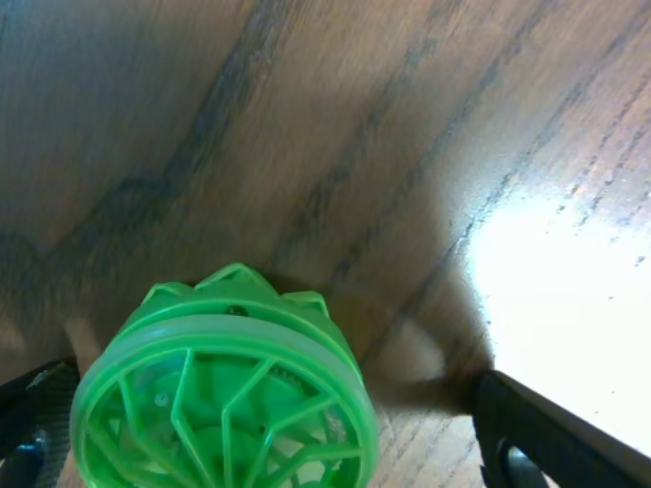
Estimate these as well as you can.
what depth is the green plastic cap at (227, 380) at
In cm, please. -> 6.7cm
